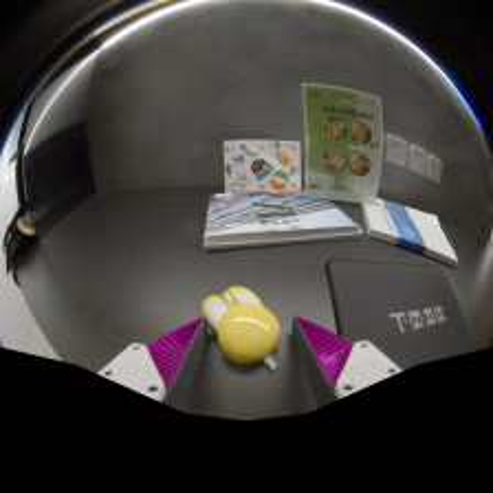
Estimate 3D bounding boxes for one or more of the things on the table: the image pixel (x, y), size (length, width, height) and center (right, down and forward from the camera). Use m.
1. yellow rabbit-shaped mouse: [247, 333], [0.083, 0.054, 0.053], [-0.004, 0.081, 0.172] m

